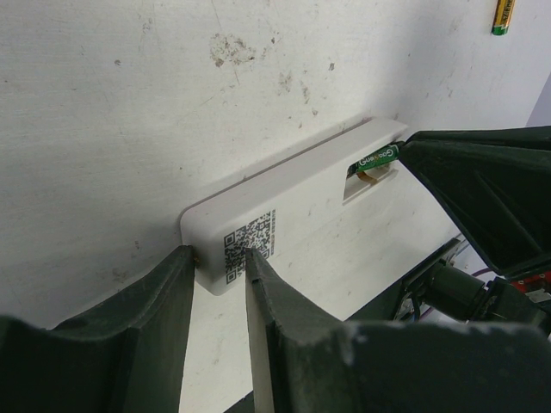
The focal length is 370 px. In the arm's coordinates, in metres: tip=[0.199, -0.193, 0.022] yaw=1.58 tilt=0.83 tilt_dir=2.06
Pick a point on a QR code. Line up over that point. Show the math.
QR code: pixel (253, 236)
Going straight down, the gripper lands at: (219, 253)
Gap right in the picture ≈ 0.014 m
Gap up in the picture ≈ 0.005 m
Picture right, in the arm's axes = (cos(yaw), sin(yaw)) = (cos(1.58), sin(1.58)) = (-0.009, 1.000)
Picture up, in the arm's axes = (-sin(yaw), cos(yaw)) = (-1.000, -0.009)
Move = gap right * picture right + gap up * picture up = 0.014 * (-0.009, 1.000) + 0.005 * (-1.000, -0.009) = (-0.005, 0.014) m
Goal = tip + move = (0.199, -0.193) + (-0.005, 0.014) = (0.194, -0.179) m
Distance to move = sqrt((-0.005)^2 + 0.014^2) = 0.015 m
Lined up to begin with (within 0.02 m)? 0.015 < 0.02, so yes
